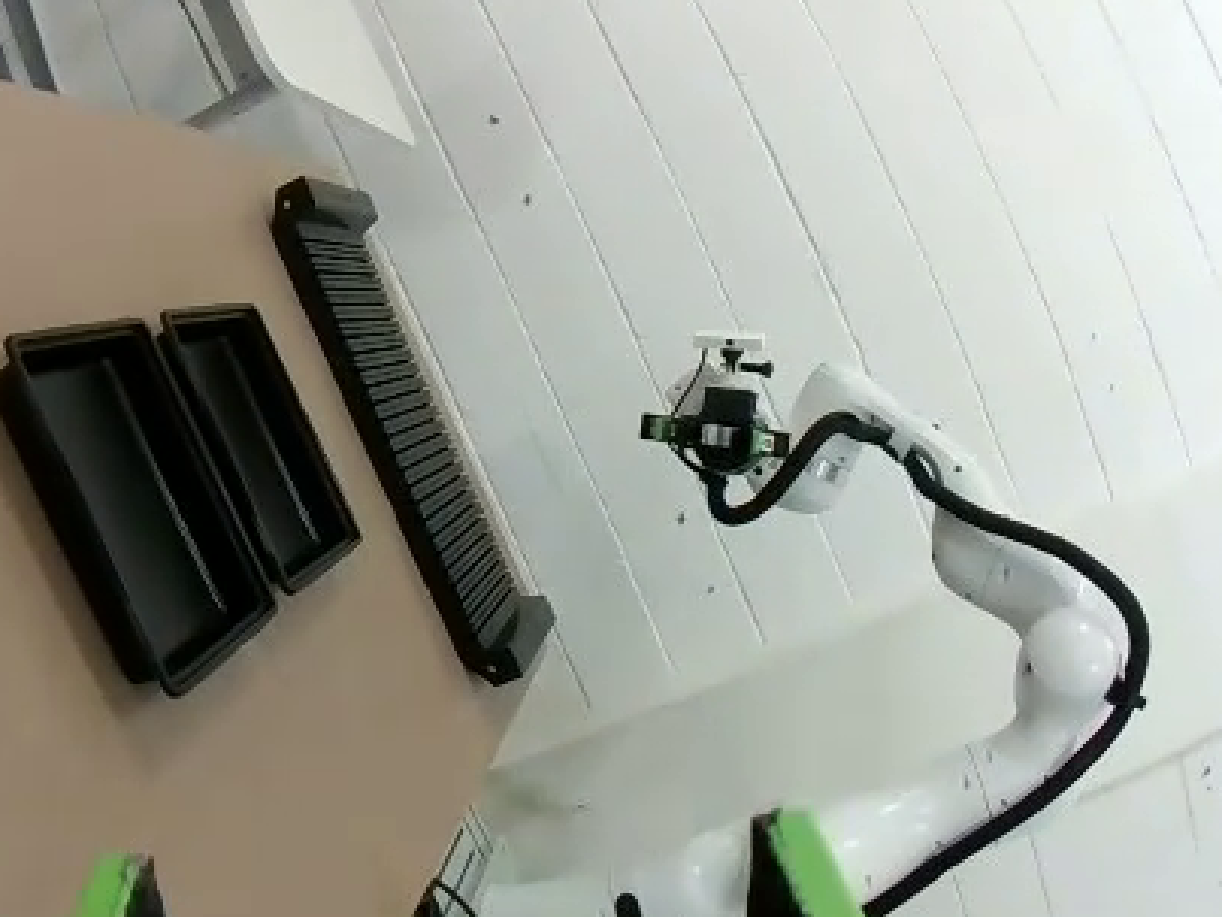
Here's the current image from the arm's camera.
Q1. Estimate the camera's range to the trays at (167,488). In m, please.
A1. Maybe 0.606 m.

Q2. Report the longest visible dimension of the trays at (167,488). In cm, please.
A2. Looks like 18.9 cm.

